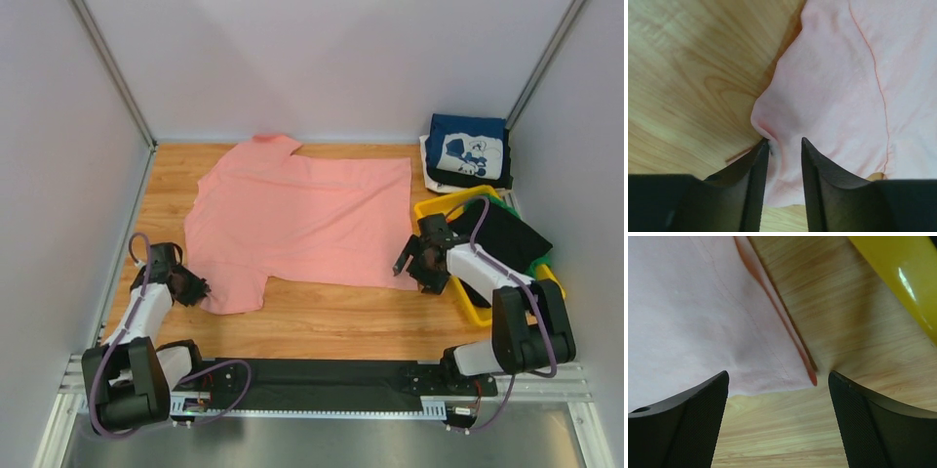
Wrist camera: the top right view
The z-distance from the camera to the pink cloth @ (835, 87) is 14.8 cm.
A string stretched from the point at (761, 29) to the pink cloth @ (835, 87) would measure 7.3 cm.
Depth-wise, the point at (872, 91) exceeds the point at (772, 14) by 6.3 cm.
